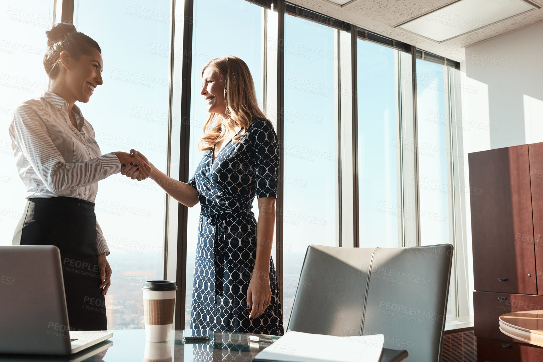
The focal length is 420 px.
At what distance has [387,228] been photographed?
3.83 metres

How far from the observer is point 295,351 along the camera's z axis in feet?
2.38

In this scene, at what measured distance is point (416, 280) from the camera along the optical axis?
1125mm

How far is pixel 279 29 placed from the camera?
10.5 ft

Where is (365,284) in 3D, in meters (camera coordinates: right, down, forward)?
(0.27, 0.30, 1.23)

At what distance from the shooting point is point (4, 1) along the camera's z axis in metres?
2.16

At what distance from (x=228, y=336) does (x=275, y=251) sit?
6.59 ft

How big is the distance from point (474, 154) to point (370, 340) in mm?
3237

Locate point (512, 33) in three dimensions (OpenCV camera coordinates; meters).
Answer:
(2.22, -1.36, 3.88)

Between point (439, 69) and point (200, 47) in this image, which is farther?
point (439, 69)

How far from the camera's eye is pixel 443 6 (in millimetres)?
3316

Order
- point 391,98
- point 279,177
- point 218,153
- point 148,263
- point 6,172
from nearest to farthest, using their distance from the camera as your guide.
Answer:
point 218,153, point 6,172, point 148,263, point 279,177, point 391,98

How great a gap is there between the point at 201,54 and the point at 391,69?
2024 mm

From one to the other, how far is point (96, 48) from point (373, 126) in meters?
2.63

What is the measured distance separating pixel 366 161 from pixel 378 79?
796mm

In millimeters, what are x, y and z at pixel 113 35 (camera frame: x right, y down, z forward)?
(-931, -856, 2480)

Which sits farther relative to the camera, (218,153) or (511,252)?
(511,252)

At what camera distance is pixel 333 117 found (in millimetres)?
3531

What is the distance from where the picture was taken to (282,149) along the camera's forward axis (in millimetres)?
3143

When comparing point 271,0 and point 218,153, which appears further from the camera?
point 271,0

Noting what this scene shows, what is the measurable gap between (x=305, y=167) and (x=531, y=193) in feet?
5.62

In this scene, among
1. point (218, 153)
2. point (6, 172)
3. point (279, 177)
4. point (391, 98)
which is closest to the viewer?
point (218, 153)

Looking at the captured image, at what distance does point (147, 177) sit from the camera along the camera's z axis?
77.7 inches
